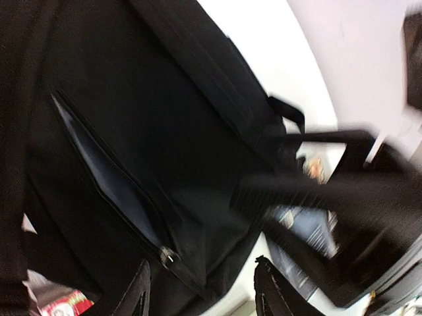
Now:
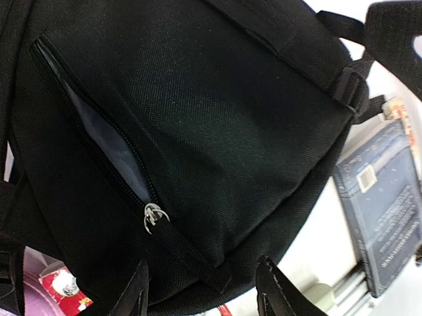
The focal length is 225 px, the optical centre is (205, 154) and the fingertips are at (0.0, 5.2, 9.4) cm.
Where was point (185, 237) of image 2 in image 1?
[188, 268]
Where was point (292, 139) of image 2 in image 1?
[243, 203]
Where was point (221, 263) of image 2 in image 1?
[205, 283]
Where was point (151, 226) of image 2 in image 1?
[167, 263]
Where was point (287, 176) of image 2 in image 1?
[239, 228]
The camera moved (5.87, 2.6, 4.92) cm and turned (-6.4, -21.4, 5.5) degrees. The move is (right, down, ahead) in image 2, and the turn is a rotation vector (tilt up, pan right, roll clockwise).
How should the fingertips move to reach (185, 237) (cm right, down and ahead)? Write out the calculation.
Match in image 1: (188, 268)
Lens distortion: significant, but it mostly cancels in the depth
With the camera's turn undone = (188, 268) rotated by (6.4, 21.4, -5.5) degrees = (283, 240)
Disparity in x = 283 - 185 = 98 px
Pixels from centre = 283 - 205 = 78 px
Depth = (focal length * move right - pixels from centre * move ahead) / disparity = (225 * 5.87 - 78 * 4.92) / 98 = (1320.75 - 383.76) / 98 = 936.99 / 98 = 9.6 cm
Right of the camera ≈ -0.9 cm
Down from the camera ≈ 3.7 cm
From the fingertips = (right, down, depth) - fingertips = (-0.9, 3.7, 9.6) - (0.0, 5.2, 9.4) = (-0.9, -1.5, 0.2) cm
Between the fingers? maybe
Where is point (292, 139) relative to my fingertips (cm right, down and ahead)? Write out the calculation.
Match in image 1: (243, 203)
Lens distortion: small
With the camera's turn undone = (243, 203) rotated by (6.4, 21.4, -5.5) degrees = (343, 174)
Disparity in x = 343 - 292 = 51 px
Pixels from centre = 343 - 205 = 138 px
Depth = (focal length * move right - pixels from centre * move ahead) / disparity = (225 * 5.87 - 138 * 4.92) / 51 = (1320.75 - 678.96) / 51 = 641.79 / 51 = 12.6 cm
Right of the camera ≈ 5.1 cm
Down from the camera ≈ -0.8 cm
From the fingertips = (right, down, depth) - fingertips = (5.1, -0.8, 12.6) - (0.0, 5.2, 9.4) = (5.1, -6.0, 3.2) cm
Between the fingers? no
